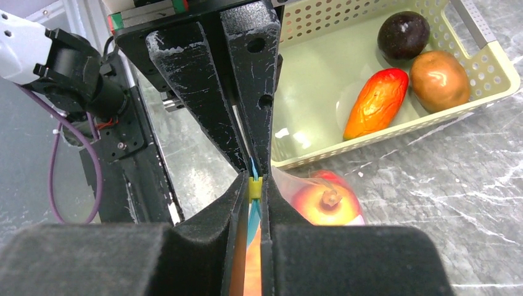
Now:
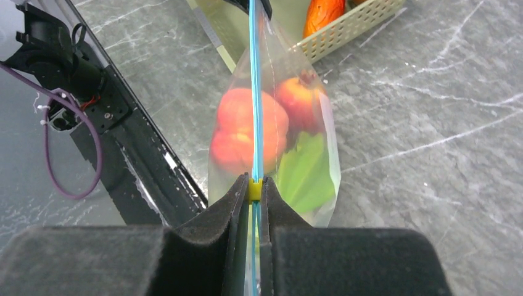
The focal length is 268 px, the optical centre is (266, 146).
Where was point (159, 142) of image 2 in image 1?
[167, 189]
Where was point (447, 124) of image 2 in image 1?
[488, 267]
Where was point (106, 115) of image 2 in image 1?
[119, 145]
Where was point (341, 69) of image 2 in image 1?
[382, 165]
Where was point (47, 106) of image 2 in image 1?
[63, 114]
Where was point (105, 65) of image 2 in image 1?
[131, 84]
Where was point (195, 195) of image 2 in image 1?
hidden
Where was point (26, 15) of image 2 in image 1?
[54, 42]
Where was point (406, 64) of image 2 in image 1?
[457, 181]
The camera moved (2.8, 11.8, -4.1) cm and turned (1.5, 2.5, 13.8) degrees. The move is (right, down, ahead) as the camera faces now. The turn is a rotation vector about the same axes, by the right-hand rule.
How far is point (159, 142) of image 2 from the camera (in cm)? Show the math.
Match in image 1: (167, 189)
Lens distortion: small
Without the rotation = (167, 189) rotated by (-1.5, -2.5, -13.8) degrees = (167, 221)
Shift in y = 221 - 142 = 79 px
Pixels from centre = 221 - 146 = 75 px
Depth = (focal length · move down - pixels from centre · move ahead) / shift = (268 · 11.8 - 75 · (-4.1)) / 79 = (3162.4 - (-307.5)) / 79 = 3469.9 / 79 = 43.9 cm
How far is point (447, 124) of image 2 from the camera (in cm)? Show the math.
Match in image 1: (488, 267)
Lens distortion: small
Without the rotation = (488, 267) rotated by (-1.5, -2.5, -13.8) degrees = (493, 217)
Shift in y = 217 - 124 = 93 px
Pixels from centre = 217 - 146 = 71 px
Depth = (focal length · move down - pixels from centre · move ahead) / shift = (268 · 11.8 - 71 · (-4.1)) / 93 = (3162.4 - (-291.1)) / 93 = 3453.5 / 93 = 37.1 cm
